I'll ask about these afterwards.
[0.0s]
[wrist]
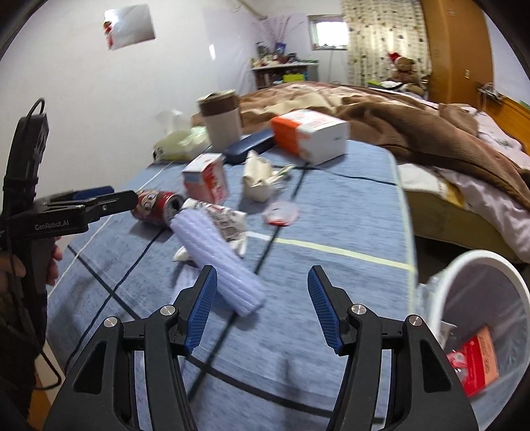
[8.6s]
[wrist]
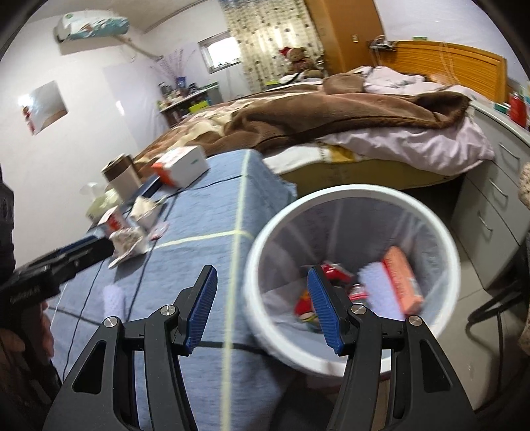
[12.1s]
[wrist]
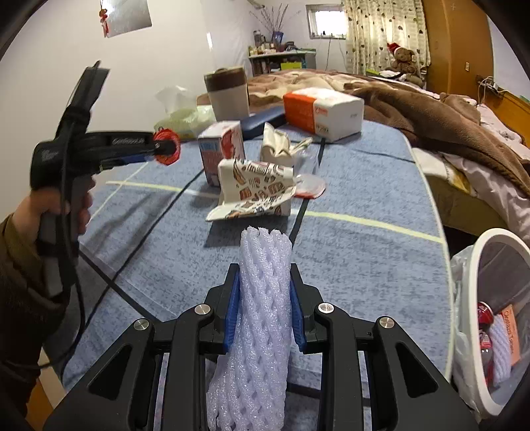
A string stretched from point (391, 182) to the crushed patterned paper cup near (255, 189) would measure 17.0 cm.
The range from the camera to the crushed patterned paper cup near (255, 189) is 20.8 cm.
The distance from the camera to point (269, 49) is 182.6 cm.
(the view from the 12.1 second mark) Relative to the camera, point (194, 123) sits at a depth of 39.0 cm.
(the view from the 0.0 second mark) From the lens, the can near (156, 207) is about 25.0 cm away.
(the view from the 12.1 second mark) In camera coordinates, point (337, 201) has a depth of 20.7 cm.
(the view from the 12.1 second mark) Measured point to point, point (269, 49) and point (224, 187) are 258.7 cm apart.
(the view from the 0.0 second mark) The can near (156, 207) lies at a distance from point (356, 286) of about 25.6 cm.
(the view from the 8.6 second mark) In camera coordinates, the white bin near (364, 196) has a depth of 26.0 cm.
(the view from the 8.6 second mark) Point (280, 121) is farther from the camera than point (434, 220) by 48.1 cm.
